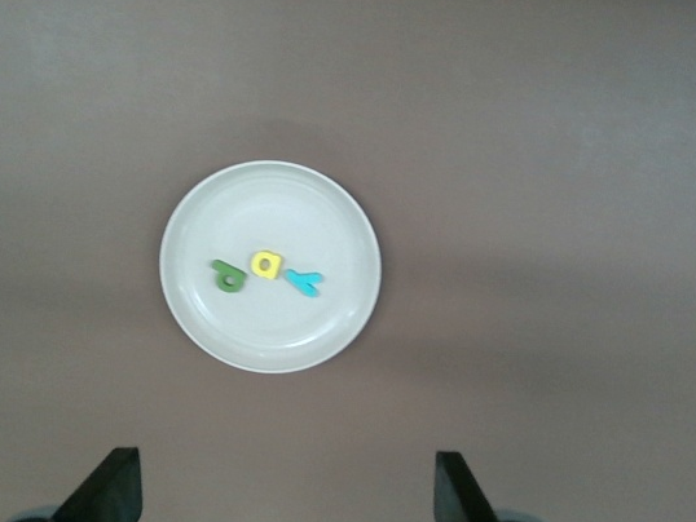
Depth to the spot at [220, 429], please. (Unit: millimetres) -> 508 mm
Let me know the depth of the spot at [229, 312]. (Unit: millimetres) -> 476 mm
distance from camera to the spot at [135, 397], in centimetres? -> 49.8 cm
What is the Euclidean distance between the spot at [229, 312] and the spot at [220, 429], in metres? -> 0.131 m
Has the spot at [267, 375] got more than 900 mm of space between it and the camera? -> No
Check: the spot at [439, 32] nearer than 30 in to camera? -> Yes
